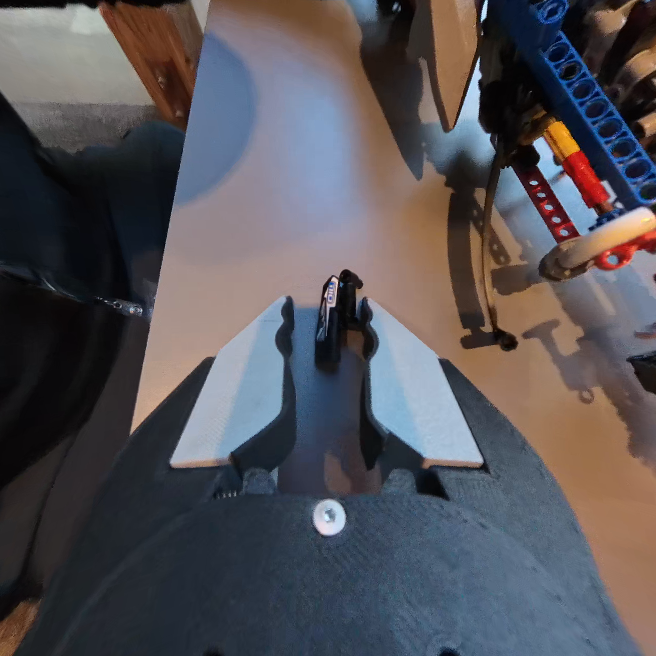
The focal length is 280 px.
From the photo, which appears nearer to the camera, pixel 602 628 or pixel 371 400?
pixel 602 628

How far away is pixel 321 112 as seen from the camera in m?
0.183

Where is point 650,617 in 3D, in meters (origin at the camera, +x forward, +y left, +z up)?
(0.125, -0.146, -0.131)

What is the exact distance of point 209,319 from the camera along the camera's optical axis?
15.3 centimetres

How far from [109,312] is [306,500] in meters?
0.254

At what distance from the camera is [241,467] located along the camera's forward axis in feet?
0.208

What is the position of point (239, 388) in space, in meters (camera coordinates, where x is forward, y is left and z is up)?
(0.082, 0.026, -0.018)

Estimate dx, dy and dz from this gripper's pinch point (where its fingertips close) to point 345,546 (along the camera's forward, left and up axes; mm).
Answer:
(-107, -3, -51)

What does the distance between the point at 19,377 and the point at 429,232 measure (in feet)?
0.883

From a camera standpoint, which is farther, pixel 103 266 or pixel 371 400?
pixel 103 266

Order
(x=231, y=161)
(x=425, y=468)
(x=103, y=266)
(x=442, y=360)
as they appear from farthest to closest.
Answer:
(x=103, y=266)
(x=231, y=161)
(x=442, y=360)
(x=425, y=468)

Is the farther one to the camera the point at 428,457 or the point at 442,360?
the point at 442,360

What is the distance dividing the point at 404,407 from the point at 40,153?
362 millimetres

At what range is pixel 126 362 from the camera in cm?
24.2

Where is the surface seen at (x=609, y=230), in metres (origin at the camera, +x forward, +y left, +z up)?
(0.087, -0.089, 0.031)

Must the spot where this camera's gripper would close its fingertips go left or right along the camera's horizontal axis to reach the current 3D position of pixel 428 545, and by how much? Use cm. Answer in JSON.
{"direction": "right", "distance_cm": 1.7}

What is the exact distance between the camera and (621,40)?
9.0 cm

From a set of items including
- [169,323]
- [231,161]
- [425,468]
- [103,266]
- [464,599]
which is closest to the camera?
[464,599]

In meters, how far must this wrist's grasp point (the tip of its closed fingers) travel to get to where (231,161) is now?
0.112

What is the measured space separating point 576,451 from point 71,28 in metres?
1.957

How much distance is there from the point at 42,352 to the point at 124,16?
103.5 cm

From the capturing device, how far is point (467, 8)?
0.108 meters

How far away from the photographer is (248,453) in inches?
2.55

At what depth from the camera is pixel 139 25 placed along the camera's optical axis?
73.0 centimetres

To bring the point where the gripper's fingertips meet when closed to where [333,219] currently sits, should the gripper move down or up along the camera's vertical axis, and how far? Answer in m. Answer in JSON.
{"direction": "up", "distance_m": 0.052}

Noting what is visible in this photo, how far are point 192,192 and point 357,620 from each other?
0.201m

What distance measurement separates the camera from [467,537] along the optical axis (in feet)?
0.156
